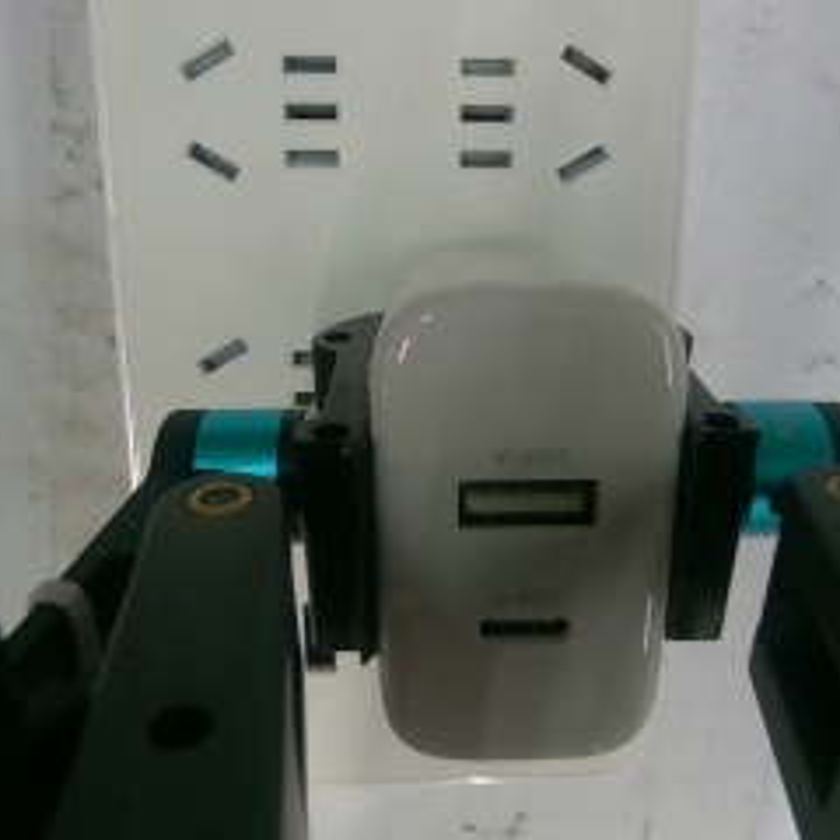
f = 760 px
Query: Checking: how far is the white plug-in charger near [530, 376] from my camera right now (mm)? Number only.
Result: 84
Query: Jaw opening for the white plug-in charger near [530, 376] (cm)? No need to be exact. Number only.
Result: 3
